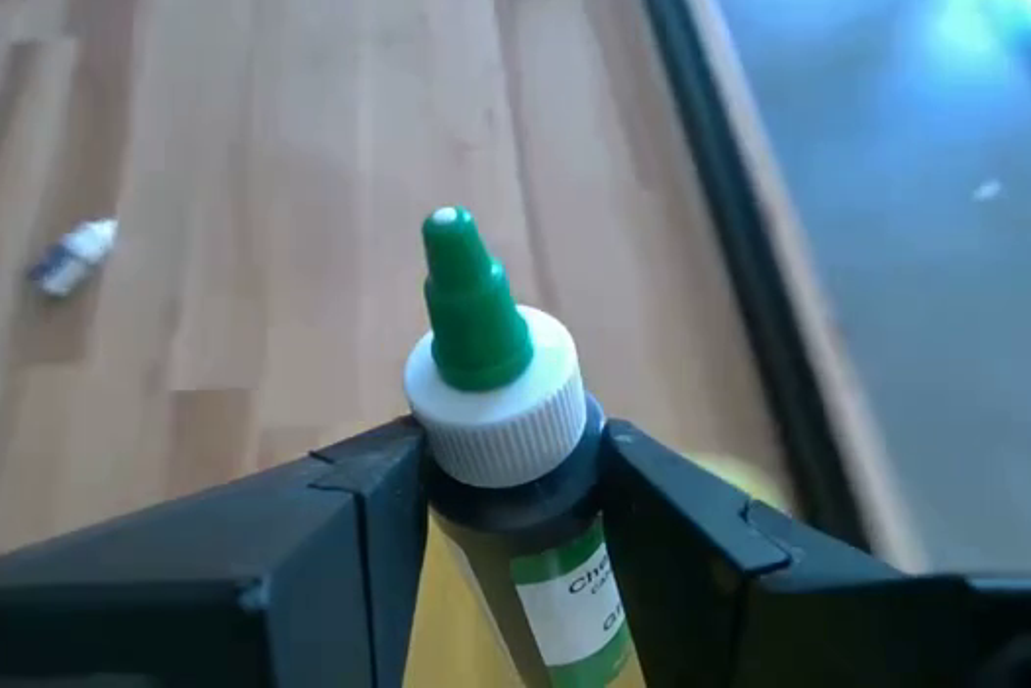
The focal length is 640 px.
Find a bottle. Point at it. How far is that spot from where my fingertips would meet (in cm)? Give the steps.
Where the fingertips would meet: pixel (521, 443), depth ≈ 10.9 cm
Bottle: pixel (83, 247), depth ≈ 32.2 cm
Forward = object depth - fingertip depth = 32.2 - 10.9 = 21.3 cm
Right of the fingertips ≈ -20.3 cm
Down from the fingertips ≈ -6.3 cm
Distance = sqrt(forward^2 + right^2 + down^2) = sqrt(21.3^2 + (-20.3)^2 + (-6.3)^2) = 30.1 cm
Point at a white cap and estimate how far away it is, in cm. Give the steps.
Position in the image: (506, 432)
Opposite edges: (421, 425), (581, 377)
Size in the image = sqrt((581 - 421)^2 + (425 - 377)^2) = 167 px
Physical size ≈ 2.4 cm
Distance from the camera = focal length * physical size / size in the image = 640 * 2.4 / 167 = 9.2 cm
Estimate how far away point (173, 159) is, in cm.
36.3
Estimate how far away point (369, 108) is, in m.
0.38
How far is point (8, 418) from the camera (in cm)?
29.6
